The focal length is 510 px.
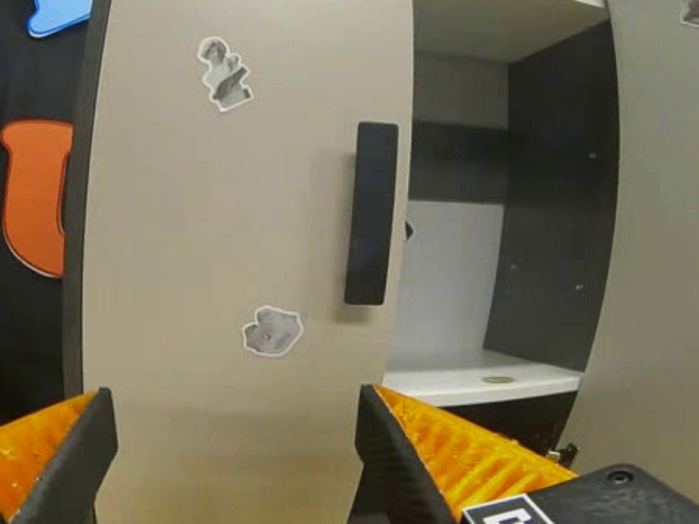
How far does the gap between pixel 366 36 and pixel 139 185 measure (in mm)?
209

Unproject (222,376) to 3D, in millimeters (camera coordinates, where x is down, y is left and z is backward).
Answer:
(101, 92, -364)

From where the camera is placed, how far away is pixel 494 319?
2.312ft

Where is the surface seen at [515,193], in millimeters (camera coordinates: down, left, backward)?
(-98, -230, -656)

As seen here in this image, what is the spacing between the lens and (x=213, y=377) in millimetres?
362

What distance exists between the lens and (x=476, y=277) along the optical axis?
0.698 metres

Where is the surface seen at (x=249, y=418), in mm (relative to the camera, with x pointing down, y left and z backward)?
(143, 73, -375)

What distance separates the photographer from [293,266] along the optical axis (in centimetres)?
35.7

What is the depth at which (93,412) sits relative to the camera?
0.426 ft

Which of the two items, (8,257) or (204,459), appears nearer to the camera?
(204,459)

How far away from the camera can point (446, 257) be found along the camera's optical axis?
683 mm

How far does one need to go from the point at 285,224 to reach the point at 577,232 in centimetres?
34.6

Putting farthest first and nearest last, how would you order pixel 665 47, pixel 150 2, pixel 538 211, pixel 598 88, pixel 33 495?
pixel 538 211
pixel 598 88
pixel 665 47
pixel 150 2
pixel 33 495

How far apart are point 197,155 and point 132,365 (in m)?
0.187

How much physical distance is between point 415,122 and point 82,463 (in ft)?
2.009

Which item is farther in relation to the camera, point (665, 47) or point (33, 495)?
point (665, 47)

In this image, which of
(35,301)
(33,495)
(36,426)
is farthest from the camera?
(35,301)

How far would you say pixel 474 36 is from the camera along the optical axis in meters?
0.529

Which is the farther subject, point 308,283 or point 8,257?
point 8,257

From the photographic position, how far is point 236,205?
34.1 centimetres

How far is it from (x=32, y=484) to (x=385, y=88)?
34.4cm

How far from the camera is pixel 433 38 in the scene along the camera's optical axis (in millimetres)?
544

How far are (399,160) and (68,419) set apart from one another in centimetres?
29.8
